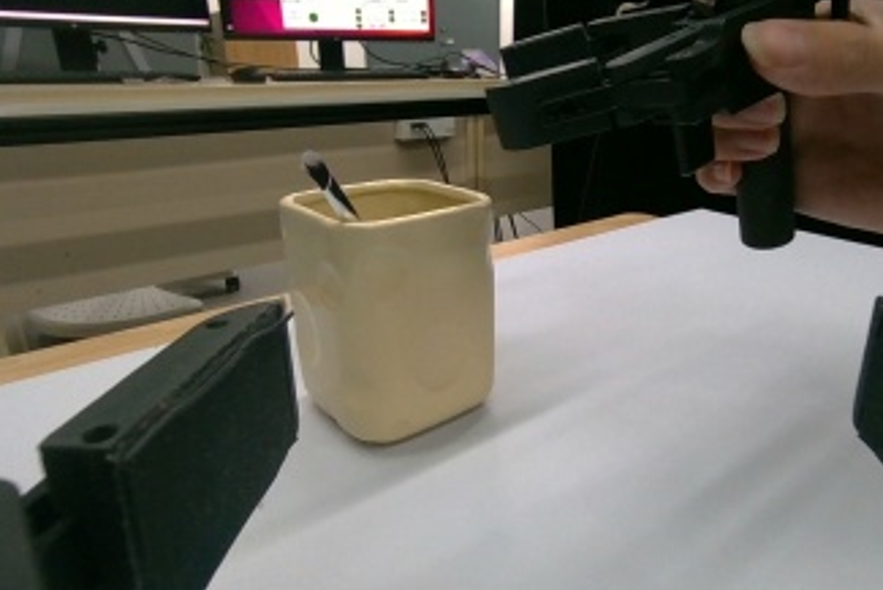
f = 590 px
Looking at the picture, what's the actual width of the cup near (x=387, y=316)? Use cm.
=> 9.7
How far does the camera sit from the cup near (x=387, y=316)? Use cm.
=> 24.8
